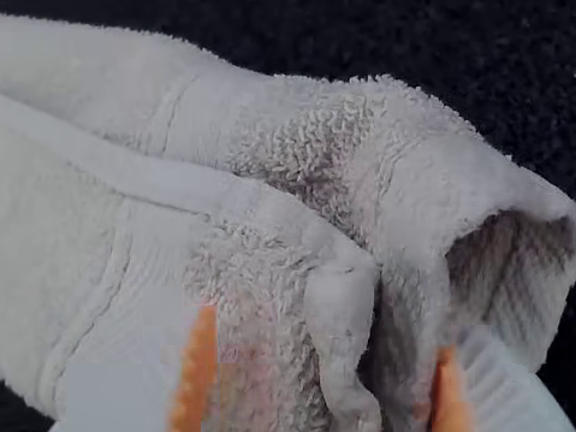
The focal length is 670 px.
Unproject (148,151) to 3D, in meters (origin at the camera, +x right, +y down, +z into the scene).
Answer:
(-0.032, -0.015, 0.151)

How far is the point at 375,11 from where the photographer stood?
0.496ft

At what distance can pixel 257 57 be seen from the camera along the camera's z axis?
0.164 m

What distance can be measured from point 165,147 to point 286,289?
0.163 ft

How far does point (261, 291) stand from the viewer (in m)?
0.120

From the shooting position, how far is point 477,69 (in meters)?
0.134

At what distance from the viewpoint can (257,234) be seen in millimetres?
123

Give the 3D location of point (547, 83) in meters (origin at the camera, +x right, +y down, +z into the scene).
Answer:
(0.053, -0.027, 0.125)

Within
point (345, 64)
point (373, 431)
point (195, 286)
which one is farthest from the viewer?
point (345, 64)

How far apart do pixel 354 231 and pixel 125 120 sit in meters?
0.069

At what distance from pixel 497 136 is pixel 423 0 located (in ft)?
0.131

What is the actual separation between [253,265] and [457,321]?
0.039 metres

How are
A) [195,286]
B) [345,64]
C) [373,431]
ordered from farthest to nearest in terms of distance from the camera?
[345,64] > [195,286] > [373,431]

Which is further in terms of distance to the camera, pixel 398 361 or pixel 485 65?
pixel 485 65

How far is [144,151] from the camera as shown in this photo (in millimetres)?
152

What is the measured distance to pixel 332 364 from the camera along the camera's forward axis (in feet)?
0.358

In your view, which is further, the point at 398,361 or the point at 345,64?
the point at 345,64

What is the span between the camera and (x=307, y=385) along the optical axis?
113mm

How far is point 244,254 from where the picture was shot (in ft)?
0.407

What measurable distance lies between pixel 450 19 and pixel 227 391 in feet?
0.303

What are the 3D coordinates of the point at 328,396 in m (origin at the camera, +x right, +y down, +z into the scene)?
(0.007, 0.031, 0.110)
